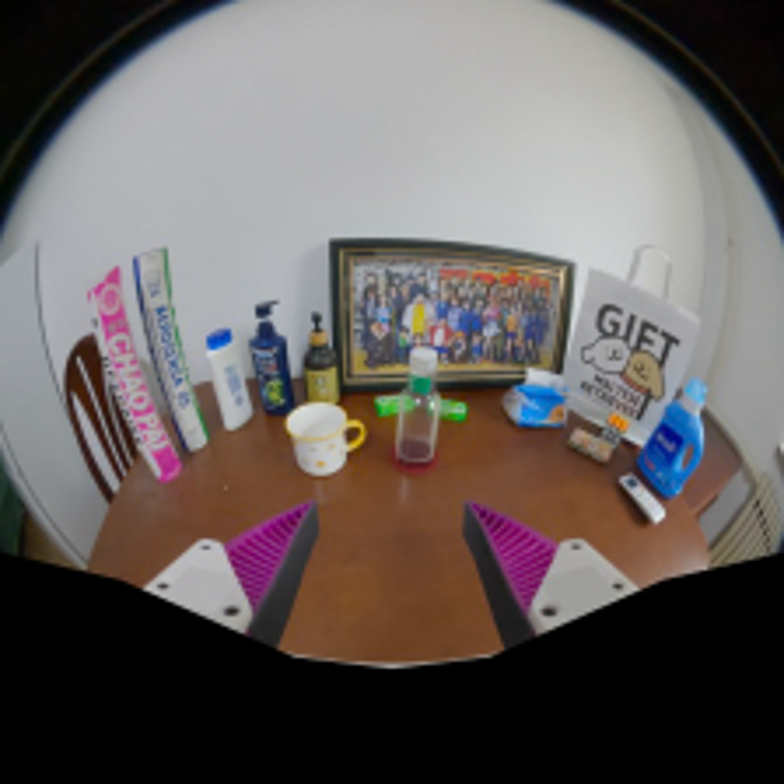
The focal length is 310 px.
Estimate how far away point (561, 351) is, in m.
0.73
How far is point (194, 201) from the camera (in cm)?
48.8
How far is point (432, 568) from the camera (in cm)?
35.2
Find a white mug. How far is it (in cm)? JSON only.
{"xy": [313, 446], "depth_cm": 44.8}
